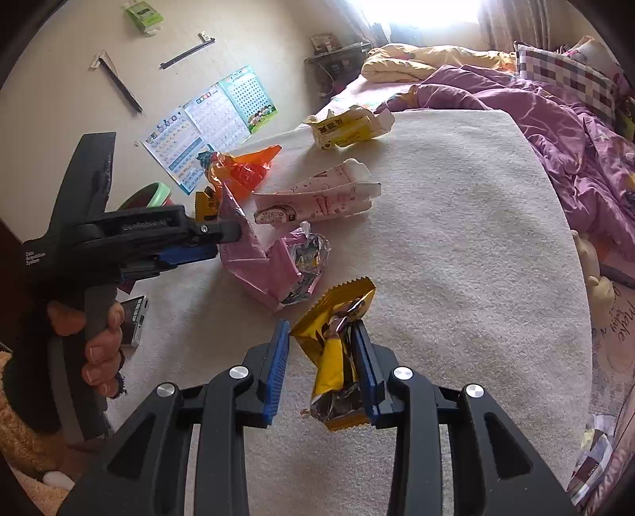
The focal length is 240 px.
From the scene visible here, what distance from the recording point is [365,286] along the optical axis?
0.124 meters

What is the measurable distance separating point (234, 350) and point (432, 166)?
0.827 feet

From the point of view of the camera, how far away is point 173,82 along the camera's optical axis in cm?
113.1

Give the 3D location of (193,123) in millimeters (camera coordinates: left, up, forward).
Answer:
(918, 1056, 1404)

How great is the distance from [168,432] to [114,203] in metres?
1.710

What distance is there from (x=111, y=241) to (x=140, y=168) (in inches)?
65.10

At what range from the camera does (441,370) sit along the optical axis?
0.120 meters

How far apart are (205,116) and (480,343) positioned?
2030mm

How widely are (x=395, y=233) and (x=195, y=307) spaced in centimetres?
20.5

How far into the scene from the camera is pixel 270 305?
0.178 meters

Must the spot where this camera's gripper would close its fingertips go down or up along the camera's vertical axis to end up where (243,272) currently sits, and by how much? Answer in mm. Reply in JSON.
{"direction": "up", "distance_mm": 32}

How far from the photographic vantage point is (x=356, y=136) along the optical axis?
260 millimetres

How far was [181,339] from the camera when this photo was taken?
0.212 meters

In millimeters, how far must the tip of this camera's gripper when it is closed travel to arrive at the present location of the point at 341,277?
63

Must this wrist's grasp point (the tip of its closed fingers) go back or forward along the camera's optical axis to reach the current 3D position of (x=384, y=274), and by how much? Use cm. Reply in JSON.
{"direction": "forward", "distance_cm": 4.2}

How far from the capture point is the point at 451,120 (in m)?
0.247

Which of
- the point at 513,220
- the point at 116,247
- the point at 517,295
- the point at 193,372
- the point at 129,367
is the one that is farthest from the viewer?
the point at 129,367

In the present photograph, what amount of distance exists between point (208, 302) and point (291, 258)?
11.1cm

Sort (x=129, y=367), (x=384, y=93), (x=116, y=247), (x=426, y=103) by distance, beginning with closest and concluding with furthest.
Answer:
(x=116, y=247)
(x=129, y=367)
(x=426, y=103)
(x=384, y=93)

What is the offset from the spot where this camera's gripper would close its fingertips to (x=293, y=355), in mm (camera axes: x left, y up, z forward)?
(19, -25, 33)

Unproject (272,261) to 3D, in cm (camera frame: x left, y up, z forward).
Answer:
(3.4, 0.4, 18.1)

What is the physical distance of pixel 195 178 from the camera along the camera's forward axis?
1.568 meters

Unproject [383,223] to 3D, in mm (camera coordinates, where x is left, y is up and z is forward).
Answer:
(-54, 36, 196)

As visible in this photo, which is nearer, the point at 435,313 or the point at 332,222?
the point at 435,313

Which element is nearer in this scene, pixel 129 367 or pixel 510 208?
pixel 510 208

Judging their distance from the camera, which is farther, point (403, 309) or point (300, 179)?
point (300, 179)

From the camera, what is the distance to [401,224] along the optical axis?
0.188 m
